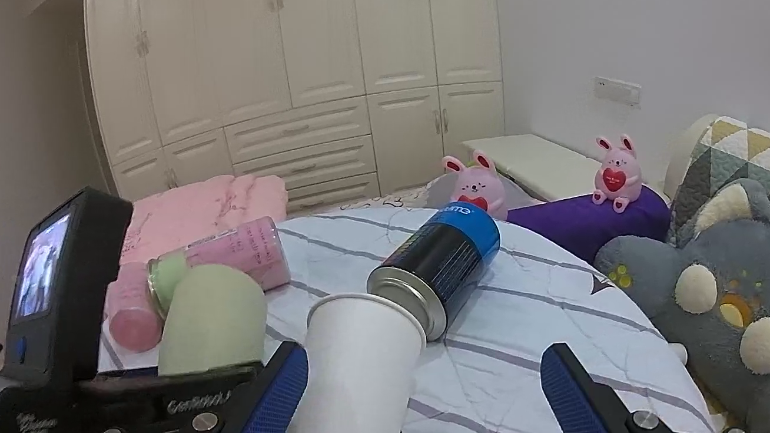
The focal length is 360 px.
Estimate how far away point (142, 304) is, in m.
0.249
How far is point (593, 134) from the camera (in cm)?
131.1
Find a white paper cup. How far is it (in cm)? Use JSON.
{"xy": [365, 345], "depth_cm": 17.6}
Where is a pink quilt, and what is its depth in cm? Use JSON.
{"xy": [169, 220], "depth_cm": 99.9}
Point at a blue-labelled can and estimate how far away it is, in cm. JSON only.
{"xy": [430, 276], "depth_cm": 23.4}
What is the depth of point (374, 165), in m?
1.964
